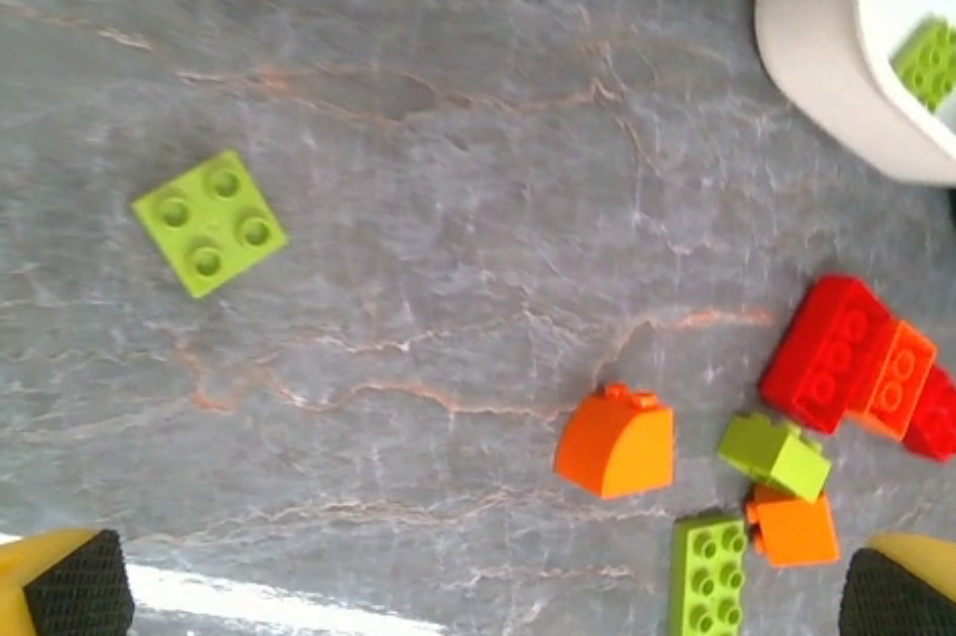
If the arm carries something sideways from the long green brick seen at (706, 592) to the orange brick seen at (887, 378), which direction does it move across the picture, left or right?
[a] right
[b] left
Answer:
[a] right
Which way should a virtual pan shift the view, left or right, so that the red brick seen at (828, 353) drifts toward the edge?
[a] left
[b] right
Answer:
[a] left
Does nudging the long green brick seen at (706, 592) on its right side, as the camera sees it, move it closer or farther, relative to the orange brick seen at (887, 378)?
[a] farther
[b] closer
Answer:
[a] farther
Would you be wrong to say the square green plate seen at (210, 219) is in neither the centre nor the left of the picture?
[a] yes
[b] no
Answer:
[a] yes
